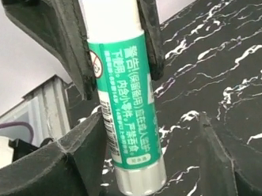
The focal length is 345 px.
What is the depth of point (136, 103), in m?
0.121
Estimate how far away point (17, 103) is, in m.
0.785
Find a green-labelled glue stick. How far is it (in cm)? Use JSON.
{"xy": [121, 99], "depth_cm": 11.9}
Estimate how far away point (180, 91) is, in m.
0.593
